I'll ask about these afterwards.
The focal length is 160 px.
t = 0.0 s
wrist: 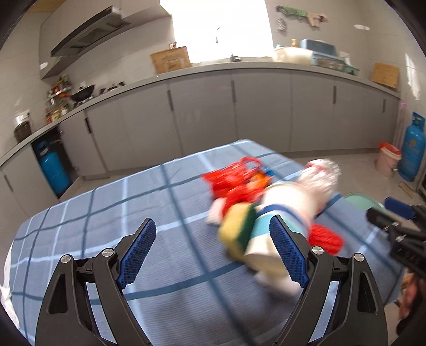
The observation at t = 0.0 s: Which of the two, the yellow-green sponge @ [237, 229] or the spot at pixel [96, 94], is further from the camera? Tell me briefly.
That's the spot at pixel [96, 94].

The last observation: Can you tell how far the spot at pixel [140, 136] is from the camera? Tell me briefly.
I'd say 1185 millimetres.

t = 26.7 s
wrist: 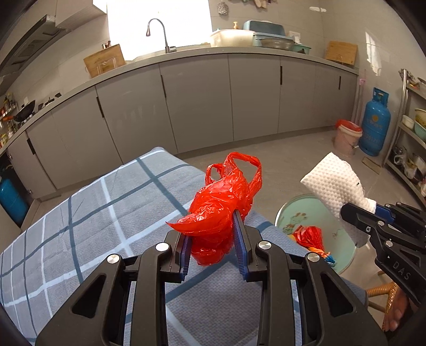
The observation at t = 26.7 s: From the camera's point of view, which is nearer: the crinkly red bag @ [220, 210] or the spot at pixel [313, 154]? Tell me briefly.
The crinkly red bag @ [220, 210].

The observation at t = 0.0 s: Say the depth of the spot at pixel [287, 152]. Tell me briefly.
Approximately 1224 millimetres.

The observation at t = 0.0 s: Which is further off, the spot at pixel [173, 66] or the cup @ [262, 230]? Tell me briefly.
Farther: the spot at pixel [173, 66]

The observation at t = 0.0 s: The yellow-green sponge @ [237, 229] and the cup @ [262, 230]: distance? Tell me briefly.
Around 27 millimetres.

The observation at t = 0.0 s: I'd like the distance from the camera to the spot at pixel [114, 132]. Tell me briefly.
About 1160 millimetres.

